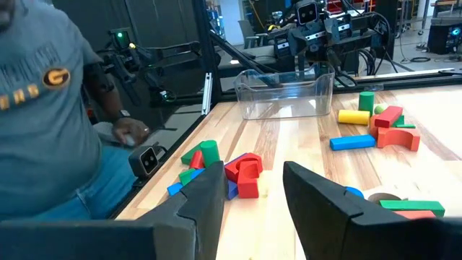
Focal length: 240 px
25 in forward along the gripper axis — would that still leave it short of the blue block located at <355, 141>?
No
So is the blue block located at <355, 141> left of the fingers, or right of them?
Right
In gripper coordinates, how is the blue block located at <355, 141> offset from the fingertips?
8.3 in right, 4.5 in down, 12.0 in forward
